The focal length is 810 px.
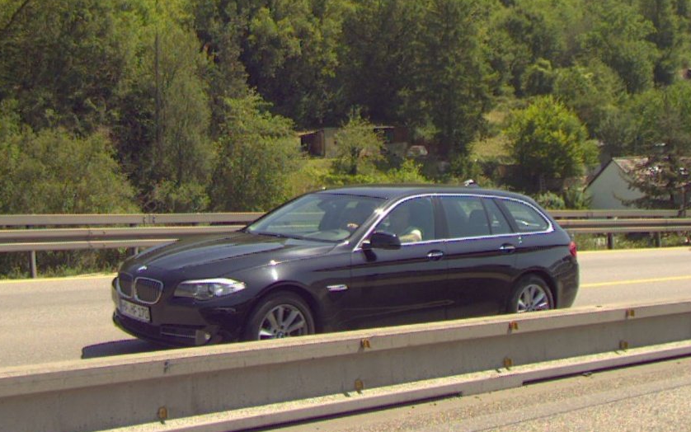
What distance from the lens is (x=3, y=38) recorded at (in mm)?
62047

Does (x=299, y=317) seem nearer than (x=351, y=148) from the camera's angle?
Yes

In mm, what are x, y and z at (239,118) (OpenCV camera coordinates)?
(-7210, -6288, 54100)

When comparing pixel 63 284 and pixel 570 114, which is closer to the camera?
pixel 63 284

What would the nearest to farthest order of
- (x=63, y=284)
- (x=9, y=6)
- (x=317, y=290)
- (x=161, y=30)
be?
(x=317, y=290)
(x=63, y=284)
(x=9, y=6)
(x=161, y=30)

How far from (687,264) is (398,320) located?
11.7 meters

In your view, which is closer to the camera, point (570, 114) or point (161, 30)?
point (161, 30)

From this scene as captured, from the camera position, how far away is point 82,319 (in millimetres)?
8025

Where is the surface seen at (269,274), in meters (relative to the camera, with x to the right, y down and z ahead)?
(-0.66, 0.47, 6.93)

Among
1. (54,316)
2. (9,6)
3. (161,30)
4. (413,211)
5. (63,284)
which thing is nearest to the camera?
(54,316)

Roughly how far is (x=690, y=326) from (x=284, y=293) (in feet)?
12.9

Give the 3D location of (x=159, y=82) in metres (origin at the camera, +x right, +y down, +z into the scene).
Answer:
(-13.57, -9.37, 57.71)

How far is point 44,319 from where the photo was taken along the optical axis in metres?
8.01

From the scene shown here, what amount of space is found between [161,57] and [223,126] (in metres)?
7.10

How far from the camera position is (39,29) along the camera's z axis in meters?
56.5

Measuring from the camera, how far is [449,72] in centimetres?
8113

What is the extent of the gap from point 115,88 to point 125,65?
3.46 m

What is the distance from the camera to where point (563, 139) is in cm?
8245

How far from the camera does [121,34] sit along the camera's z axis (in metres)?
61.4

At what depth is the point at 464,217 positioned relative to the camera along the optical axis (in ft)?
27.6

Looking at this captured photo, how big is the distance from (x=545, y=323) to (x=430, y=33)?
255 feet

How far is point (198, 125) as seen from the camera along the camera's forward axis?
63082 millimetres

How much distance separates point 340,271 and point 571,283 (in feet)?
10.0
